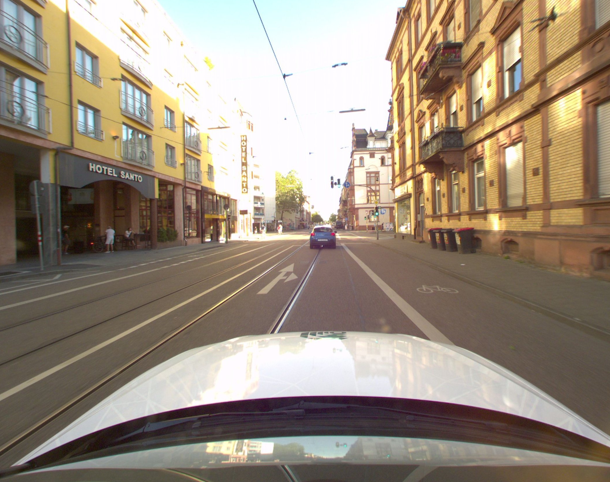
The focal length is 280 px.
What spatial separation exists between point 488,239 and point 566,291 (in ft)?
18.5

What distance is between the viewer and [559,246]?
6.92m

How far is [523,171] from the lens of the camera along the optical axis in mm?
8540

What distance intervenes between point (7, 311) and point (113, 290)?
1.92 meters

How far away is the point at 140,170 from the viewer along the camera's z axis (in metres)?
18.0

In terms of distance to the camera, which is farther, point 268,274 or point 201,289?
point 268,274

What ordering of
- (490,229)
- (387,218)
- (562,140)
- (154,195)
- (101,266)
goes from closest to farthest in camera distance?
(562,140), (490,229), (101,266), (154,195), (387,218)

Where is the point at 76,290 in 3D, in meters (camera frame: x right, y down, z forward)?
(-5.94, 1.26, 7.80)

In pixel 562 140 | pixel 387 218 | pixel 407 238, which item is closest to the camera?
pixel 562 140

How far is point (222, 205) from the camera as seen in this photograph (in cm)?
2989

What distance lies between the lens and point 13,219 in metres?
13.8

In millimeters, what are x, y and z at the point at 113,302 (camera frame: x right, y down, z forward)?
(-4093, 1286, 6367)

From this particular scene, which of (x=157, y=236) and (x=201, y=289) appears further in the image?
(x=157, y=236)

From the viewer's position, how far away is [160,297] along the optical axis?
6701mm

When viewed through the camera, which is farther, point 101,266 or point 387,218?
point 387,218

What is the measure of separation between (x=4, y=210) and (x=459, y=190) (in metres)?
20.9

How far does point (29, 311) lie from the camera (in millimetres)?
5882

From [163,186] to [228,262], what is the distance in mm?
13323

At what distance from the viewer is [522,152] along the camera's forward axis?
8581 millimetres

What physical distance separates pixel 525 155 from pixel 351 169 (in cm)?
5343

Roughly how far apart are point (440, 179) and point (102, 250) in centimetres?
2124

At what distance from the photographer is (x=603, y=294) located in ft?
16.1

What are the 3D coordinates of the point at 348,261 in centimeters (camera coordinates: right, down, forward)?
(181, 80, 1147)
